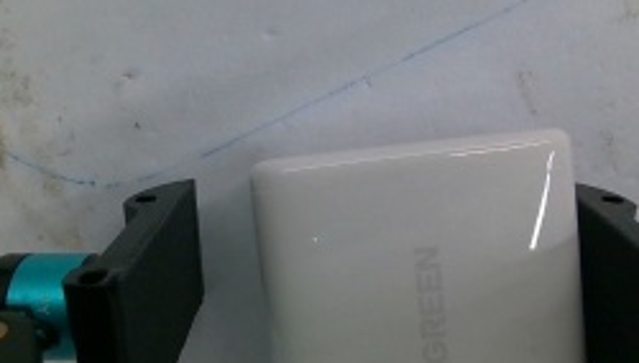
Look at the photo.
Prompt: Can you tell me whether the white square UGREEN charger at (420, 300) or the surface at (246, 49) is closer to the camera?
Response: white square UGREEN charger at (420, 300)

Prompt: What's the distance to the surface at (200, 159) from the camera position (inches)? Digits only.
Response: 4.0

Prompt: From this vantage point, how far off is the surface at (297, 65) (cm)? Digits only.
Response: 10.2

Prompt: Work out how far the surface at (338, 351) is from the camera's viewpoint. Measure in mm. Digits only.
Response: 77

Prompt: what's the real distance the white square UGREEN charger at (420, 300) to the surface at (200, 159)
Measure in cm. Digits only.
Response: 4.9

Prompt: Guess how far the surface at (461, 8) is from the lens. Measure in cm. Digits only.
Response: 10.2

